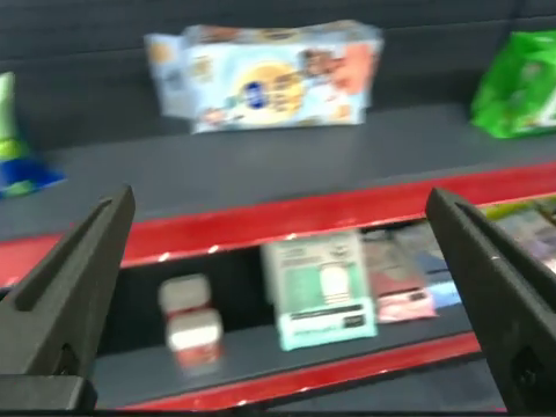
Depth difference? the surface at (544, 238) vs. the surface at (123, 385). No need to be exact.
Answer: About 0.20m.
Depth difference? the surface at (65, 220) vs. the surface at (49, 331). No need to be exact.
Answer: About 0.26m.
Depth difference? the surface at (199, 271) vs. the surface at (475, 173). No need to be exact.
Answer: About 0.37m.
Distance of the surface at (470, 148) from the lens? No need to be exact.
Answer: About 0.44m.
